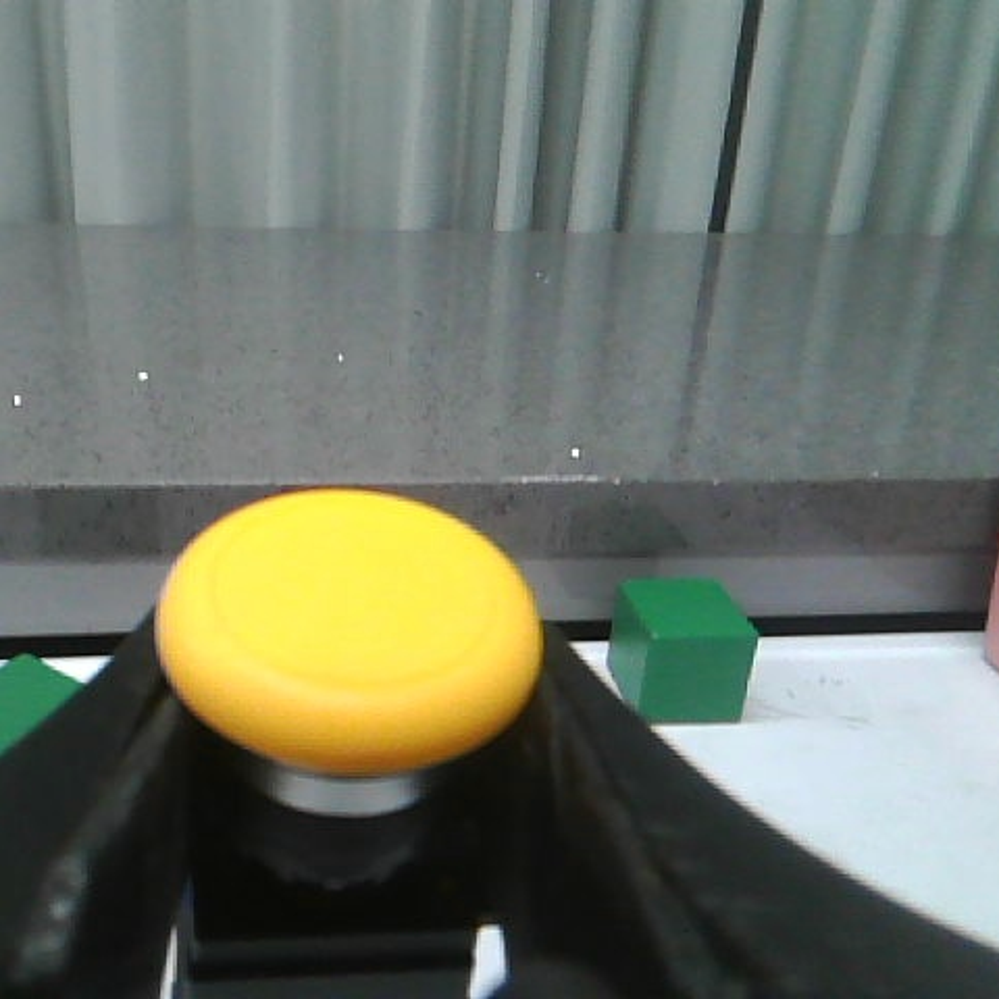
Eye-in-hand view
The estimated width of the green cube @ (681, 639) is 7 cm.
The green cube @ (681, 639) sits 45 cm from the camera.
Width-wise, the button comes in at 4 cm.
Seen from the camera, the button lies at a depth of 10 cm.
The vector from the green cube @ (681, 639) to the button @ (348, 633) has a length of 38 cm.
